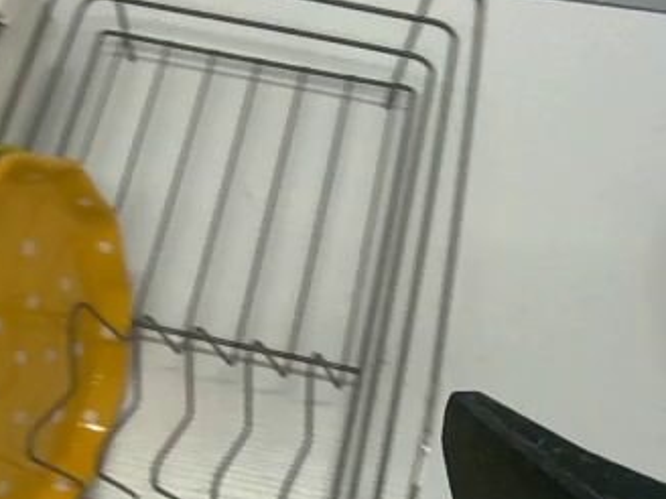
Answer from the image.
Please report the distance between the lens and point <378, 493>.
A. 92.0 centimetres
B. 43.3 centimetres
B. 43.3 centimetres
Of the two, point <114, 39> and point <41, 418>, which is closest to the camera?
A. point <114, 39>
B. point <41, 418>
B. point <41, 418>
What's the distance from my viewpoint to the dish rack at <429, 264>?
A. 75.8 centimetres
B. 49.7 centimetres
B. 49.7 centimetres
